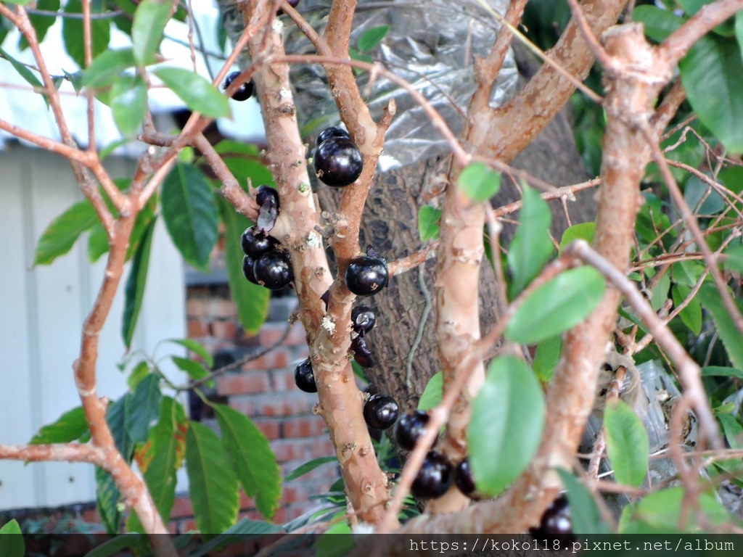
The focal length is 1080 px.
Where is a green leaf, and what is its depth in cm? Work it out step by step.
Position in the image: (504, 424)
Endpoints: (491, 494), (516, 359)
Span in the image = sqrt((516 - 491)^2 + (494 - 359)^2) = 137 px
Physical span: about 5.0 cm
Depth = focal length * physical span / span in the image = 1080 * 5.0 / 137 = 39.4 cm
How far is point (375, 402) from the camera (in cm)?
61.6
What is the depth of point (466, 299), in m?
0.48
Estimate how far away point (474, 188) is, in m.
0.41
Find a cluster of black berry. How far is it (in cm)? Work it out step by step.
Position in the image: (265, 246)
Endpoints: (261, 186), (270, 289)
Span in the image = sqrt((270 - 261)^2 + (289 - 186)^2) = 103 px
Physical span: about 5.6 cm
Depth = focal length * physical span / span in the image = 1080 * 5.6 / 103 = 58.7 cm
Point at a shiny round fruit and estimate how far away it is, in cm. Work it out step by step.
Position in the image: (337, 162)
Endpoints: (330, 138), (345, 186)
Span in the image = sqrt((345 - 330)^2 + (186 - 138)^2) = 50 px
Physical span: about 2.5 cm
Depth = focal length * physical span / span in the image = 1080 * 2.5 / 50 = 54.0 cm
